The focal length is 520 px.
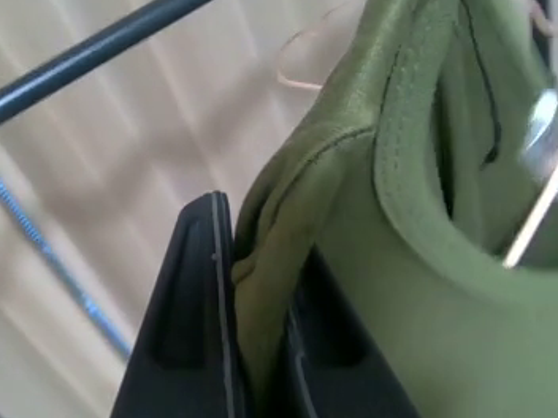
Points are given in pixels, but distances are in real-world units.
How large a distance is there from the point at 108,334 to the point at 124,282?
0.278 feet

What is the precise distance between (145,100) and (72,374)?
18.05 inches

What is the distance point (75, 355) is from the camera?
0.751m

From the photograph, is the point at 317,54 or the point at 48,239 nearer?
the point at 48,239

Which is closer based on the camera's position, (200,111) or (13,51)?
(13,51)

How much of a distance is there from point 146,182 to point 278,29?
26.9cm

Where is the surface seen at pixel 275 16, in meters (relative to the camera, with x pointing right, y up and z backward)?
(-0.009, 0.252, -0.696)

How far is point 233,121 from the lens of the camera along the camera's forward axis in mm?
738

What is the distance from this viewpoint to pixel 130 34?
0.360 metres

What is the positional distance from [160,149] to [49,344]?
0.348m

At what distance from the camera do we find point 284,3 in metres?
0.717

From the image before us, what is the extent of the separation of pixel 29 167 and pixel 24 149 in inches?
0.83

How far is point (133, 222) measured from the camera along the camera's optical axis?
73.4 cm

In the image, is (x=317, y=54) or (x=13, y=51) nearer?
(x=13, y=51)

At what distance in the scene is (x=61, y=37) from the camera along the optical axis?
0.567 m

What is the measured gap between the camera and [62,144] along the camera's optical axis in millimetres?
628

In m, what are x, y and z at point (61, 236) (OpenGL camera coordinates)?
(-0.276, -0.034, -0.622)

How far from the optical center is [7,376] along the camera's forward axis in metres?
0.715

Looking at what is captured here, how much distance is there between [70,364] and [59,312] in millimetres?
122

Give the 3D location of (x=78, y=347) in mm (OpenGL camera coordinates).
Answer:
(-307, -211, -749)

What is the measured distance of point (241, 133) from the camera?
751 mm
